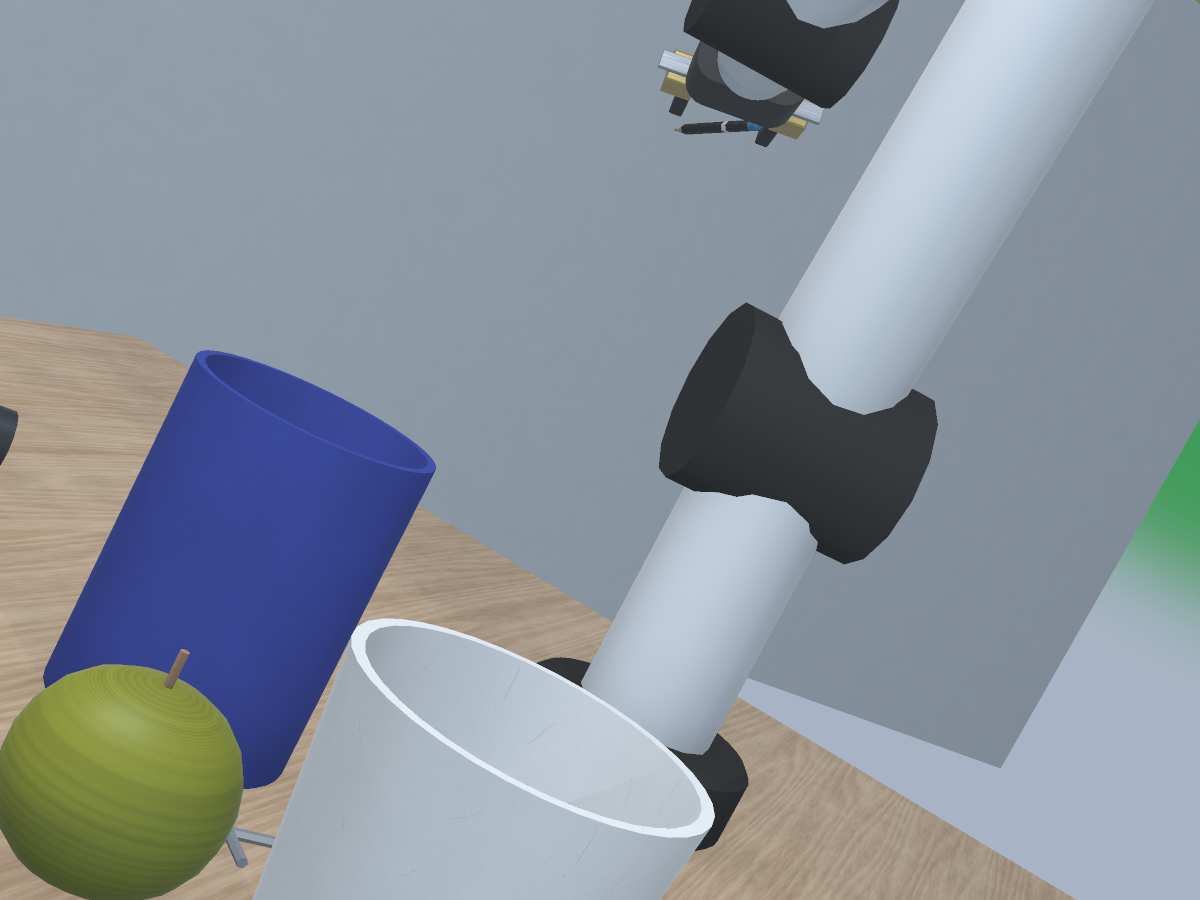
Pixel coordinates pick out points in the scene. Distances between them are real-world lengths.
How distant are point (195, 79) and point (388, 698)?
379.4 cm

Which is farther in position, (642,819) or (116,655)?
(116,655)

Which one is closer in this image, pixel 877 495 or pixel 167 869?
pixel 167 869

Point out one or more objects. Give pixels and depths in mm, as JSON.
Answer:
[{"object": "mug", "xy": [249, 549], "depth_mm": 486}]

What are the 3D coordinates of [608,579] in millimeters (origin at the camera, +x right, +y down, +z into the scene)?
(25, 384, 4832)

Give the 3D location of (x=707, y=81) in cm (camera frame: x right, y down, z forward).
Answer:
(6.3, -21.7, 96.0)

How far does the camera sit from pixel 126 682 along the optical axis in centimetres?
40.4

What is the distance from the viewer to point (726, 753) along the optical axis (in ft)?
2.27

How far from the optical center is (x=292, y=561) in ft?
1.61

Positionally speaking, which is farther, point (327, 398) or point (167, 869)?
point (327, 398)

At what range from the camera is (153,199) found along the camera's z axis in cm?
391.4

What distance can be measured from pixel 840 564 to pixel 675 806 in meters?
4.91

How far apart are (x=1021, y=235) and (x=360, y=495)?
15.749 feet

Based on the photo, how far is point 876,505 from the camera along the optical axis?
63.8cm

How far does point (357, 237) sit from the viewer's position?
4.16m

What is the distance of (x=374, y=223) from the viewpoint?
4163 millimetres

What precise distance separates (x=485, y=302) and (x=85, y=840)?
4.01 m

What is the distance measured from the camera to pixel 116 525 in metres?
0.51
